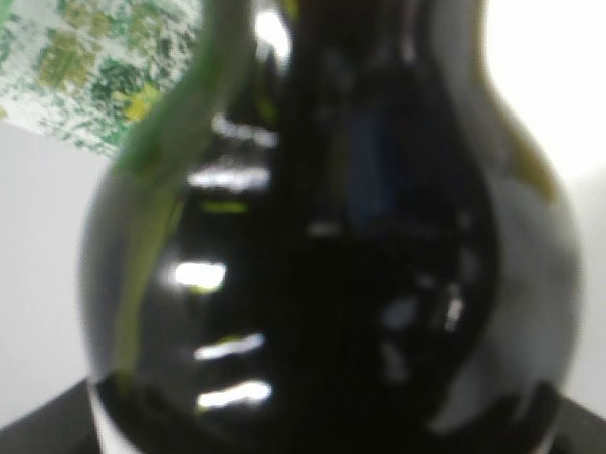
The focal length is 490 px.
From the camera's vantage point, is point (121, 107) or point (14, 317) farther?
point (14, 317)

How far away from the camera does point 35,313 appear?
291 mm

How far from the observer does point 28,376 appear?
0.934ft

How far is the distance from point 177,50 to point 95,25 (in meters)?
0.02

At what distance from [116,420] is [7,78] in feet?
0.29

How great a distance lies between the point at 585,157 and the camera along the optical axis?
0.12 meters

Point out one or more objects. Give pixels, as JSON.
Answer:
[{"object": "red wine bottle", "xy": [327, 252]}]

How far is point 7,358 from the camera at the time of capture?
0.28 meters

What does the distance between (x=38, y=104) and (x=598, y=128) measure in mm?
141

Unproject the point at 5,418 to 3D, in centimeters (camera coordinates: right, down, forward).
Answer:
(-16.7, 10.8, 28.1)

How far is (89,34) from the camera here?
0.12 metres

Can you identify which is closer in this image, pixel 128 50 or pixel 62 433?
pixel 62 433

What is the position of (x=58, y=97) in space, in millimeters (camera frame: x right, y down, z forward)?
(-63, -33, 127)

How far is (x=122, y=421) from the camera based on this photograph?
0.08 meters

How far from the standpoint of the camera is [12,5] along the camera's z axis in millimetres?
111

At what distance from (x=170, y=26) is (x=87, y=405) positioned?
100 mm

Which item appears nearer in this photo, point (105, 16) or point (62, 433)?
point (62, 433)

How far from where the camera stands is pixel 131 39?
0.417 ft
